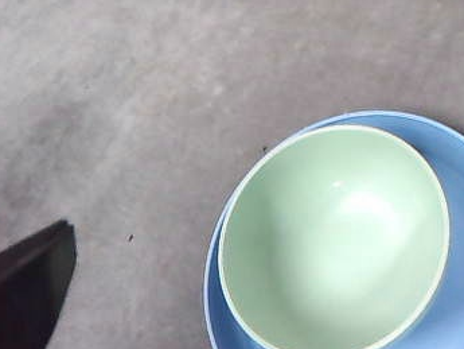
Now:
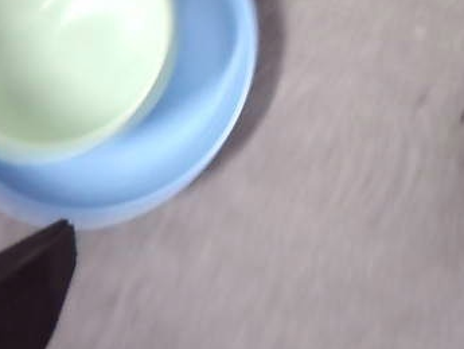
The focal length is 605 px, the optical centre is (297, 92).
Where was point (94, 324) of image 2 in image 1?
out of view
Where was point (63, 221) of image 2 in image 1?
on the gripper
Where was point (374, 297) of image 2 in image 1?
out of view
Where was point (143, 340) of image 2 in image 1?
out of view
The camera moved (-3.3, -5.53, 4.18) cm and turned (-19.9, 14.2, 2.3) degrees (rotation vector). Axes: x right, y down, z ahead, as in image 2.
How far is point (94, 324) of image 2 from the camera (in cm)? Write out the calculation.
In image 1: out of view, so can't triangulate
Depth by eye ≈ 34.6 cm
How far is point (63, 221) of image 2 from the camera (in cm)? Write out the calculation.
In image 1: it moves with the camera, so can't triangulate
Depth by eye ≈ 12.2 cm
